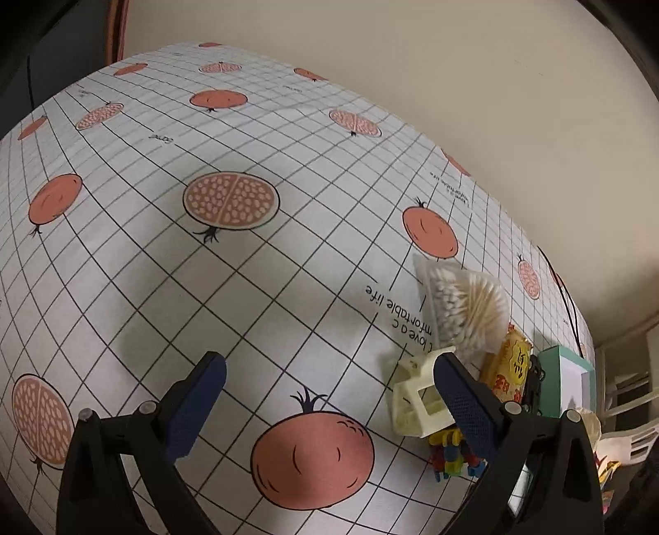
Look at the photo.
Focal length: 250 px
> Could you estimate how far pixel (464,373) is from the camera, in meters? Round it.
0.09 meters
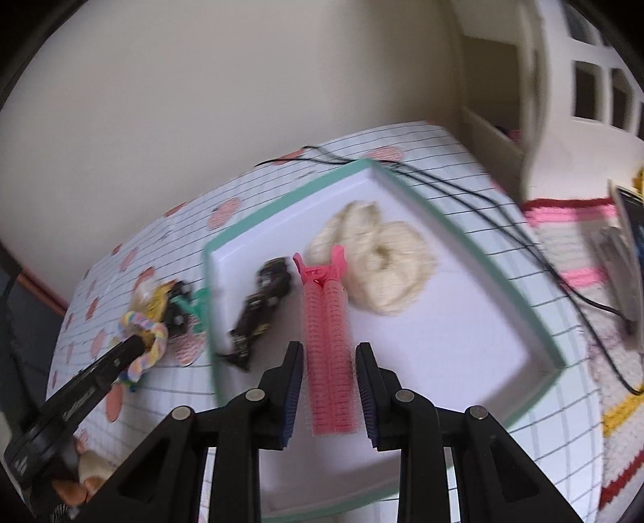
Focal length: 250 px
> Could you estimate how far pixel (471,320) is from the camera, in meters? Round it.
0.16 meters
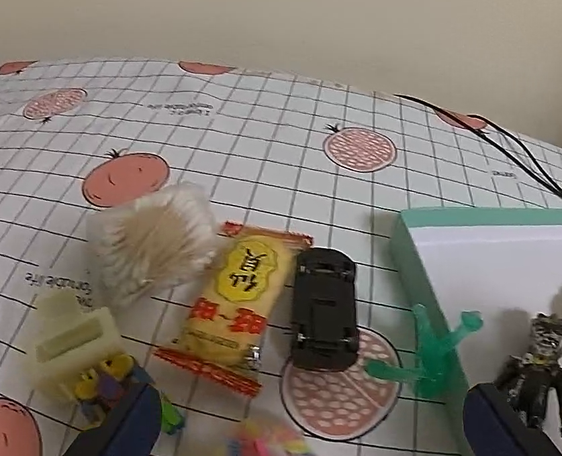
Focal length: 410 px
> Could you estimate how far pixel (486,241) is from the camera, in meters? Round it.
0.28 meters
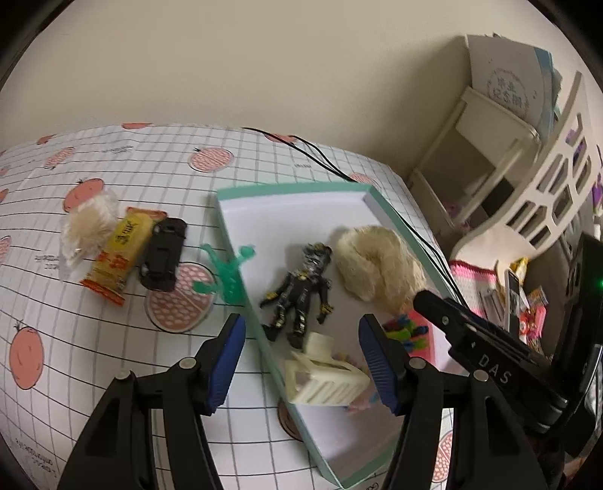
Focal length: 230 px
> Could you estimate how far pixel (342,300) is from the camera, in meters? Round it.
0.23 meters
